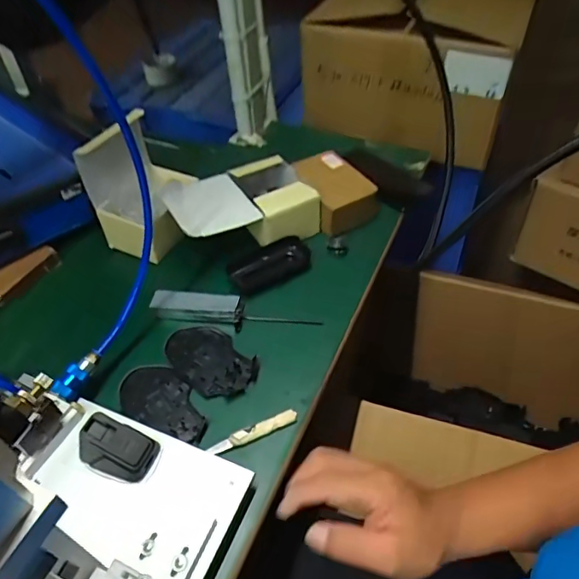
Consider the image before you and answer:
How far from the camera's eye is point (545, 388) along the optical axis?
41.52 inches

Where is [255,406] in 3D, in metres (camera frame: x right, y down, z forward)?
(-0.036, 0.126, 0.525)

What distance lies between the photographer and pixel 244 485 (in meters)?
0.438

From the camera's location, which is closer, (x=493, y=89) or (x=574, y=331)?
(x=493, y=89)

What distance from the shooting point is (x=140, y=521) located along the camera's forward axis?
41.7 cm

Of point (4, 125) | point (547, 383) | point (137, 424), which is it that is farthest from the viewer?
point (547, 383)

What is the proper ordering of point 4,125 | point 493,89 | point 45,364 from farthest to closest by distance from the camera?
point 4,125 > point 493,89 > point 45,364

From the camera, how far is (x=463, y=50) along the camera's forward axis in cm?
76.8

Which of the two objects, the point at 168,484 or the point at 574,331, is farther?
the point at 574,331

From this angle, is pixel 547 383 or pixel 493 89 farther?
pixel 547 383

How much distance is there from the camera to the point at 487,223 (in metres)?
1.028

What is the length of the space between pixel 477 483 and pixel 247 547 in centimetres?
21.4

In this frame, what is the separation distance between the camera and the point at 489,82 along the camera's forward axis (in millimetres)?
798

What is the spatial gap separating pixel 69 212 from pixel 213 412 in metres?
0.355

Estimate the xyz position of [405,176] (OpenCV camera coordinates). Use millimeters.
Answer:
(196, -192, 827)

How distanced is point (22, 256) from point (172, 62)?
2.525 ft

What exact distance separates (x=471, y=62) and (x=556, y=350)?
0.592 metres

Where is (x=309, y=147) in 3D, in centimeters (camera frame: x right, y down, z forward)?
(3.7, -26.4, 90.5)

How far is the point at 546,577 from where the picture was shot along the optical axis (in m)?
0.308

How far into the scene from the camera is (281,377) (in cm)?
54.5

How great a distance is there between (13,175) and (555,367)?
110.1cm

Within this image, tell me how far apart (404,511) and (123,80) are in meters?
1.216

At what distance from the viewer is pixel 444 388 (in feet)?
3.691
